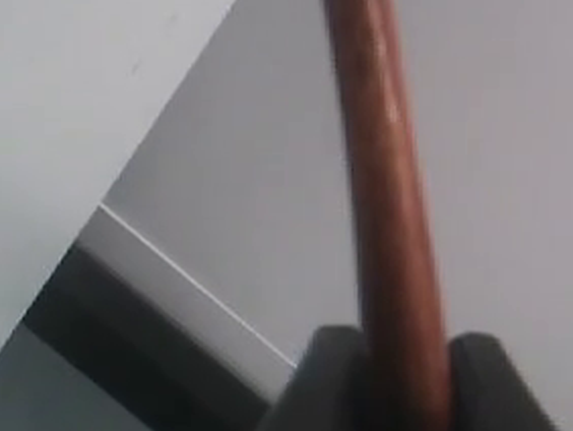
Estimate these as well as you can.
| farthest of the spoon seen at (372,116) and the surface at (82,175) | surface at (82,175) |
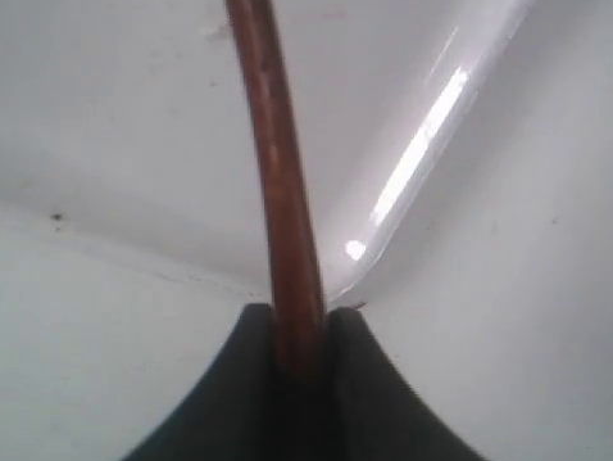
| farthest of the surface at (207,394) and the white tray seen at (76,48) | white tray seen at (76,48) |
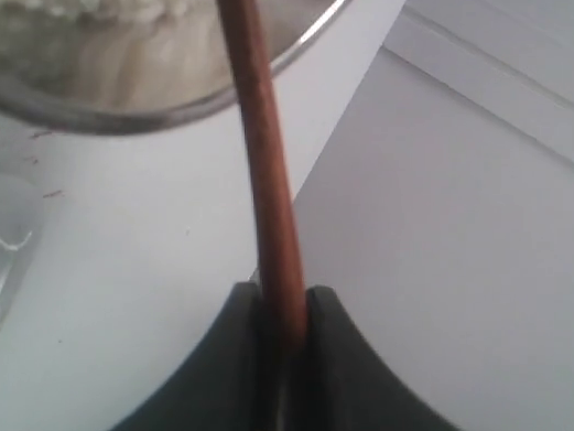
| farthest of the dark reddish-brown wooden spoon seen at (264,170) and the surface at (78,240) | surface at (78,240) |
